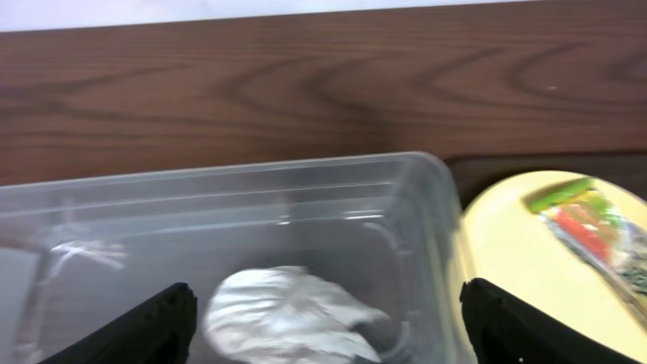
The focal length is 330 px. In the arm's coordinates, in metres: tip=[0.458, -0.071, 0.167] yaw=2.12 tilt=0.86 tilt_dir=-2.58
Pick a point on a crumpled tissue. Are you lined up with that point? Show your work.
Crumpled tissue: at (288, 314)
Spot straight below the gripper: (326, 311)
Gap right in the picture ~ -0.026 m
Gap up in the picture ~ -0.002 m
Picture right, in the arm's axes = (cos(yaw), sin(yaw)) = (cos(2.12), sin(2.12)) = (-0.522, 0.853)
Picture up, in the arm's axes = (-sin(yaw), cos(yaw)) = (-0.853, -0.522)
Move = gap right * picture right + gap up * picture up = -0.026 * (-0.522, 0.853) + (-0.002) * (-0.853, -0.522) = (0.015, -0.021) m
Goal = tip + move = (0.458, -0.071) + (0.015, -0.021) = (0.473, -0.092) m
Distance to move = sqrt(0.015**2 + (-0.021)**2) = 0.026 m
Lined up (within 0.02 m)? 0.026 >= 0.02, so no
